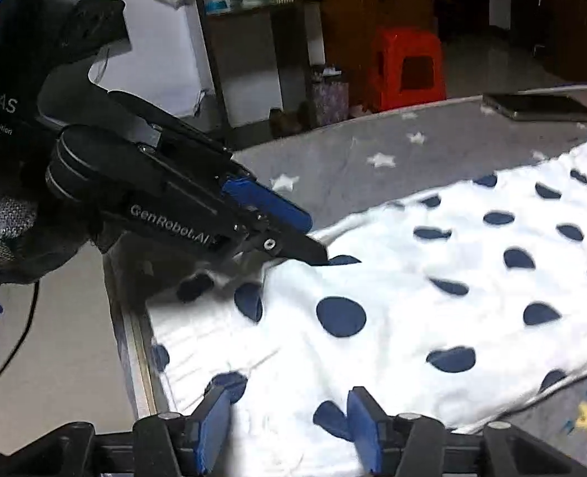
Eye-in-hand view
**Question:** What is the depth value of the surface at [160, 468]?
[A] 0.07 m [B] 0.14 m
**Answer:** A

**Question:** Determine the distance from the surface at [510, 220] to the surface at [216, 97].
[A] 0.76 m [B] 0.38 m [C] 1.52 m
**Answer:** C

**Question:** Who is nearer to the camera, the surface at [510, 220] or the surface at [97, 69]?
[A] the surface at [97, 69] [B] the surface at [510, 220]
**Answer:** B

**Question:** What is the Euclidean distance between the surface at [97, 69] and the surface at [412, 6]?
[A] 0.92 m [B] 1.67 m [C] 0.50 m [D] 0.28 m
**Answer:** B

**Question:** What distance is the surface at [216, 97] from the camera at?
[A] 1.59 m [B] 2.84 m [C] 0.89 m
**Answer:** A

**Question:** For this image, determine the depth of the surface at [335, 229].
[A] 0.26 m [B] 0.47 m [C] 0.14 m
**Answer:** A

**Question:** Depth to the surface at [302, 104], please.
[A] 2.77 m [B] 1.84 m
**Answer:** B

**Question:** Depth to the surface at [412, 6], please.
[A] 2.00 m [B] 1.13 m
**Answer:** A

